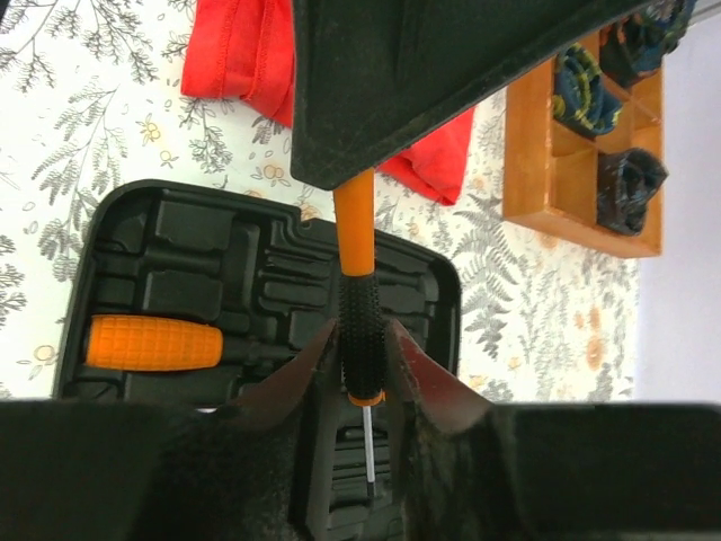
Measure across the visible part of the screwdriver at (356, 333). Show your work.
Actual span ≈ 1.3 cm
Edge pixels: (340, 334), (384, 333)
Apparent span = √((384 − 340)² + (334 − 333)²) = 44 px
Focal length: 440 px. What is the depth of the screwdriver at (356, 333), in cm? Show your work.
Depth = focal length × actual span / apparent span = 440 × 1.3 / 44 = 13.0 cm
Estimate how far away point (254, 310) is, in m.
0.258
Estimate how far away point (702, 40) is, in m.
0.624
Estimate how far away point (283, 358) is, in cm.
26.1
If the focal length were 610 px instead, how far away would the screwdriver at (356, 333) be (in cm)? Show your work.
Depth = focal length × actual span / apparent span = 610 × 1.3 / 44 = 18.0 cm
